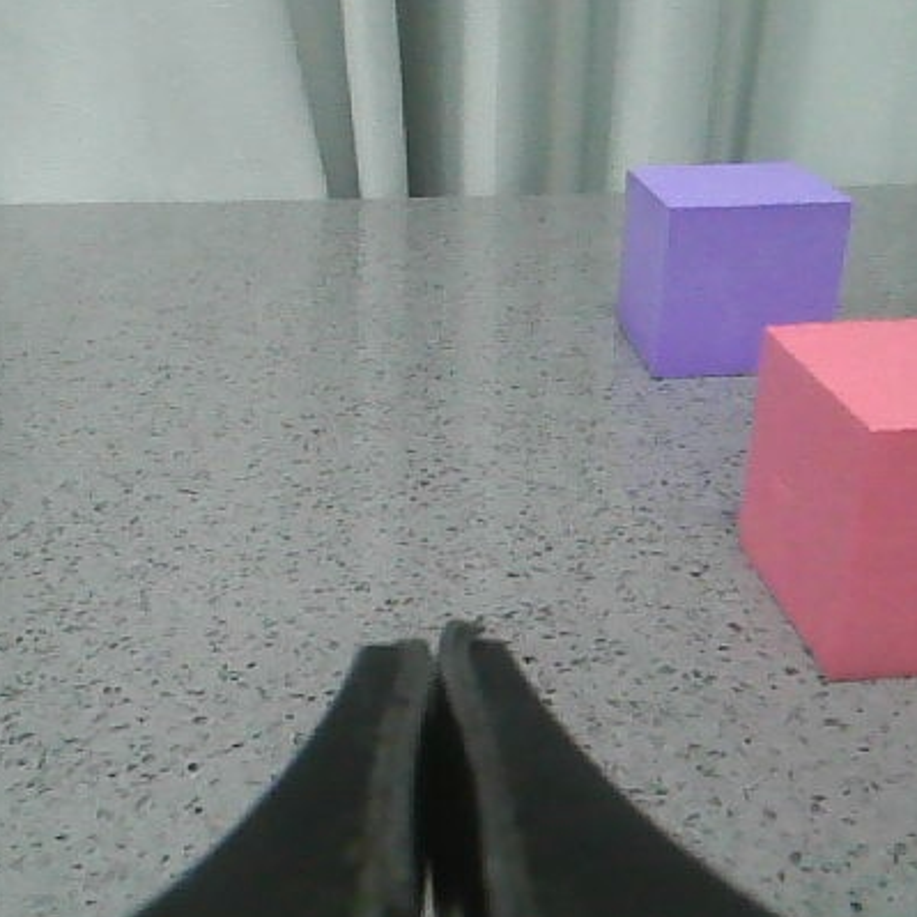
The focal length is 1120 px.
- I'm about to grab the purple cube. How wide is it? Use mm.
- 79 mm
